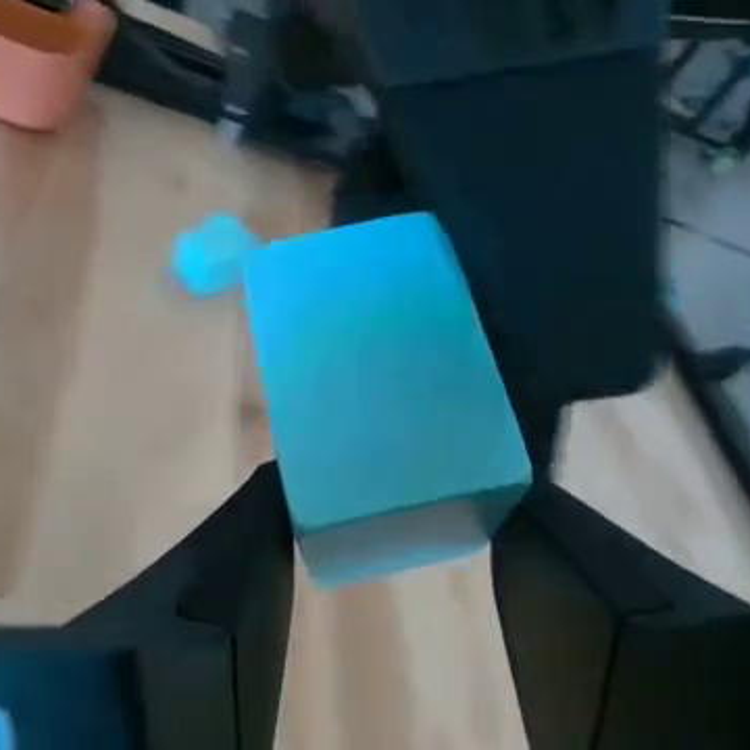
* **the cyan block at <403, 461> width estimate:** 2.9 centimetres.
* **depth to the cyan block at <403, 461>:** 8.1 centimetres.
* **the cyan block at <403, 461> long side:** 5.0 centimetres.
